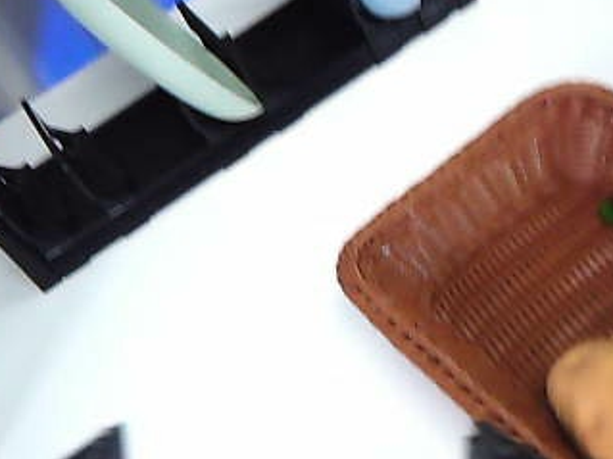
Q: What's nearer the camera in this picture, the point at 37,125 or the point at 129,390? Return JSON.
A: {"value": "point at 129,390"}
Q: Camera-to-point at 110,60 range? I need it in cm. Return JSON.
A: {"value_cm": 81.2}
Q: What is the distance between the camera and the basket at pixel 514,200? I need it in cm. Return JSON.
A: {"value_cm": 54.3}
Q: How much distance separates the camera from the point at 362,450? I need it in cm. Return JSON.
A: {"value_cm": 49.4}
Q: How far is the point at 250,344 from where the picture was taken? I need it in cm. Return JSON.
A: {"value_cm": 56.4}
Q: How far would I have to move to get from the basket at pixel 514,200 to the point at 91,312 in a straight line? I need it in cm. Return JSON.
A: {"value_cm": 30.5}
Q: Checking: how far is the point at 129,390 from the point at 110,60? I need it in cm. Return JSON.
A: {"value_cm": 36.1}
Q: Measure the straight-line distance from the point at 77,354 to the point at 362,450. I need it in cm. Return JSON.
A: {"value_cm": 22.5}
